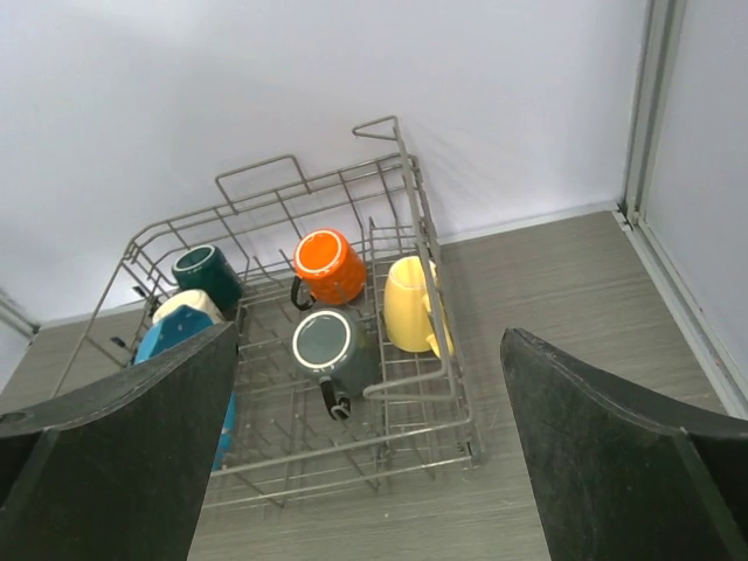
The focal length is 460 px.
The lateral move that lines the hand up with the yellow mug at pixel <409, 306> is 1.6in to the right.
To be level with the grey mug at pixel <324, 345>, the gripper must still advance 7.6in.
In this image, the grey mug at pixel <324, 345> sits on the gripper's left.
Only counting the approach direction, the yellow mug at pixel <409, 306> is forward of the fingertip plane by 9.1in.
